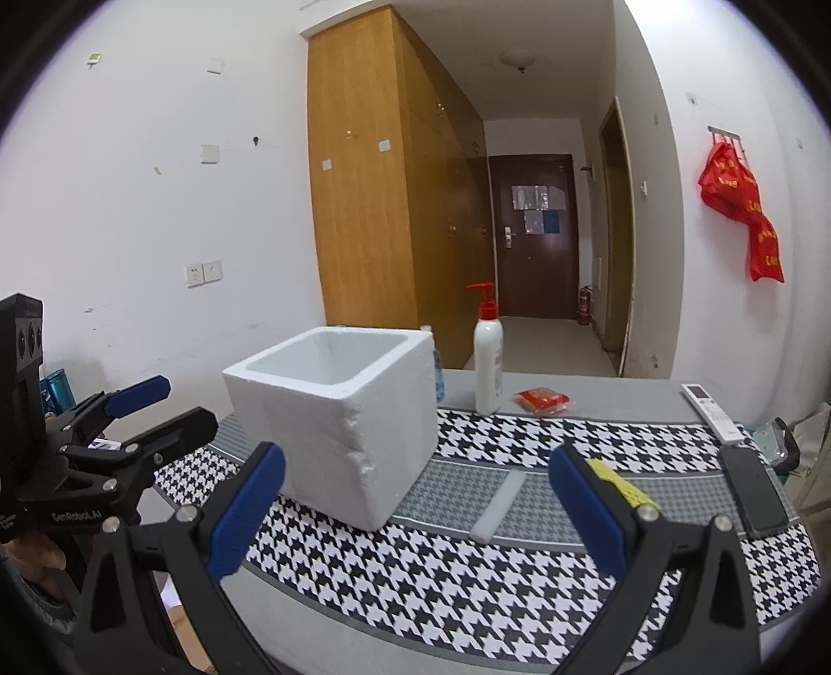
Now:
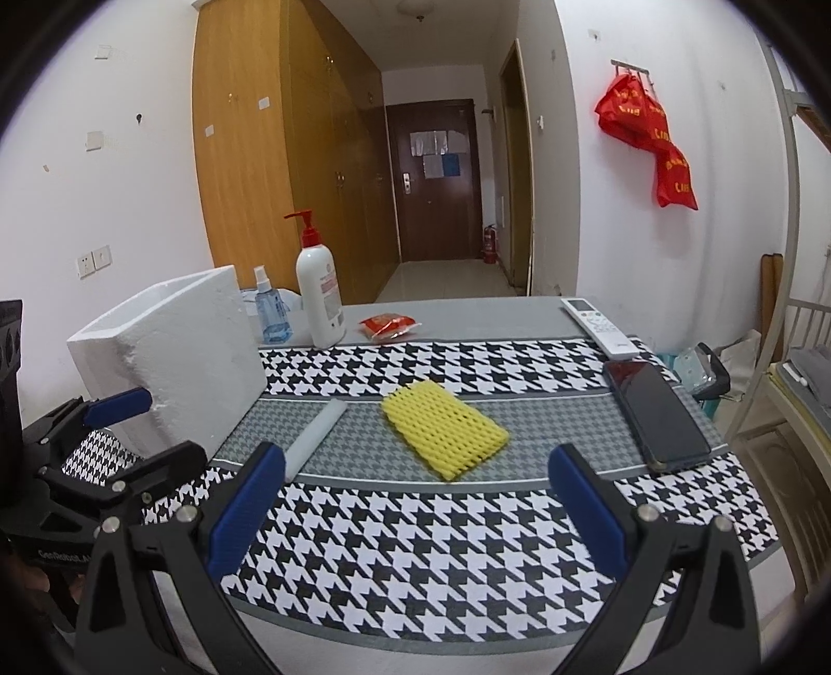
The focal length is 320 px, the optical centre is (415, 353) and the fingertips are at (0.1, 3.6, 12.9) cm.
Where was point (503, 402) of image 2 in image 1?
[649, 480]
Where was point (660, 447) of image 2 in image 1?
[756, 519]
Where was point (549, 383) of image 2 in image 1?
[680, 465]
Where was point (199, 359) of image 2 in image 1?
[401, 423]
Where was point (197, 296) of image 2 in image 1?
[407, 363]
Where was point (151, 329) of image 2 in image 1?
[372, 394]
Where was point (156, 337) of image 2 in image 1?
[374, 402]
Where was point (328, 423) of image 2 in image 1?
[513, 492]
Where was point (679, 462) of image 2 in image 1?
[767, 530]
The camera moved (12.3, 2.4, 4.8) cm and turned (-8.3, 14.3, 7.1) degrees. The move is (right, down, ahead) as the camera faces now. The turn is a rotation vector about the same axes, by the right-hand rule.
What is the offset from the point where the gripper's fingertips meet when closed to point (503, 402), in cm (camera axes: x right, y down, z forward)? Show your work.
Match in image 1: (649, 480)
Lens distortion: too large to triangulate
Depth by eye: about 31.1 cm
Right of the camera: about 8.8 cm
Down from the camera: about 5.0 cm
Offset = (right, down, depth) - fingertips = (8.8, 5.0, 31.1) - (0.1, 3.6, 12.9) = (8.7, 1.4, 18.2) cm
Would the fingertips close on that exact spot? no
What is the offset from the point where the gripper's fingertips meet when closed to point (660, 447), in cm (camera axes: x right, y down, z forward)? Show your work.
Match in image 1: (756, 519)
Lens distortion: too large to triangulate
Depth by eye: about 20.6 cm
Right of the camera: about 21.2 cm
Down from the camera: about 8.2 cm
Offset = (right, down, depth) - fingertips = (21.2, 8.2, 20.6) - (0.1, 3.6, 12.9) = (21.1, 4.6, 7.7) cm
Would the fingertips close on that exact spot? no
